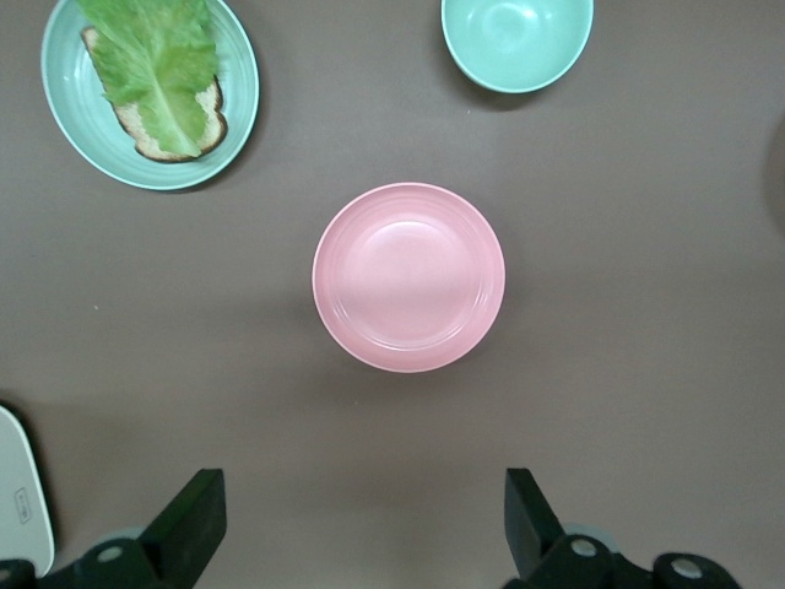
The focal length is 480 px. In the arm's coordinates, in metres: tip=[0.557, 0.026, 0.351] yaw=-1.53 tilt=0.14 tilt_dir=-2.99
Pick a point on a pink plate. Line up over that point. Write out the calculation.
Pink plate: pixel (410, 263)
Going straight down, the gripper lands at: (381, 282)
Offset right in the picture ≈ 0.031 m
Offset up in the picture ≈ 0.020 m
Picture right, in the arm's axes = (cos(yaw), sin(yaw)) = (cos(-1.53), sin(-1.53)) = (0.041, -0.999)
Picture up, in the arm's axes = (-sin(yaw), cos(yaw)) = (0.999, 0.041)
Move = offset right · picture right + offset up · picture up = 0.031 · (0.041, -0.999) + 0.020 · (0.999, 0.041) = (0.021, -0.030) m
New position = tip + move = (0.557, 0.026) + (0.021, -0.030) = (0.578, -0.004) m
Length of the move = √(0.021² + (-0.030)²) = 0.037 m
Lined up before the move (within 0.02 m)? 0.037 ≥ 0.02, so no
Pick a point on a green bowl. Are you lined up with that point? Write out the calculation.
Green bowl: pixel (513, 46)
Going straight down, the gripper lands at: (381, 282)
Offset right in the picture ≈ 0.133 m
Offset up in the picture ≈ 0.232 m
Picture right, in the arm's axes = (cos(yaw), sin(yaw)) = (cos(-1.53), sin(-1.53)) = (0.041, -0.999)
Picture up, in the arm's axes = (-sin(yaw), cos(yaw)) = (0.999, 0.041)
Move = offset right · picture right + offset up · picture up = 0.133 · (0.041, -0.999) + 0.232 · (0.999, 0.041) = (0.237, -0.123) m
New position = tip + move = (0.557, 0.026) + (0.237, -0.123) = (0.794, -0.097) m
Length of the move = √(0.237² + (-0.123)²) = 0.267 m
Lined up (within 0.02 m)? 0.267 ≥ 0.02, so no
